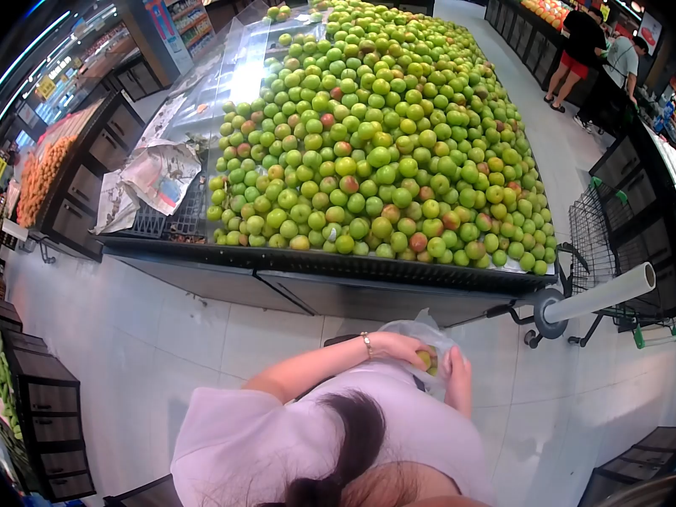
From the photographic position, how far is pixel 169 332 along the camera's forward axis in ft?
4.330

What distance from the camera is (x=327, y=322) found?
1.354 m

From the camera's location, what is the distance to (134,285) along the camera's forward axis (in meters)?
1.456

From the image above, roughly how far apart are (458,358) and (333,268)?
351 mm

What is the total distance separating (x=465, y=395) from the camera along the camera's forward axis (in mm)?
326

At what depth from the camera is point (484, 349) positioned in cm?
116.3

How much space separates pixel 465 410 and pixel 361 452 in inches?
10.17

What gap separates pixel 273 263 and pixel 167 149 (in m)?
0.531

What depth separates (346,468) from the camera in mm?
142

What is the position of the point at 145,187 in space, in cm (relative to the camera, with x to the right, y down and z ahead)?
(-56.6, -20.1, 59.4)

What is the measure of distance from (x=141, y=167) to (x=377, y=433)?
88.9 cm

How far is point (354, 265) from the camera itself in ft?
1.884

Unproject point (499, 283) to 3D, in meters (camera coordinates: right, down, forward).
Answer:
(0.395, 0.070, 0.546)

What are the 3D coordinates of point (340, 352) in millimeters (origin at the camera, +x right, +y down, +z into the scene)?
(5, 167, 418)

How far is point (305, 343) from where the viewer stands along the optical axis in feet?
4.437

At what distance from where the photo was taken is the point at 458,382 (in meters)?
0.337

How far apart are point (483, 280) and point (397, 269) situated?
218mm
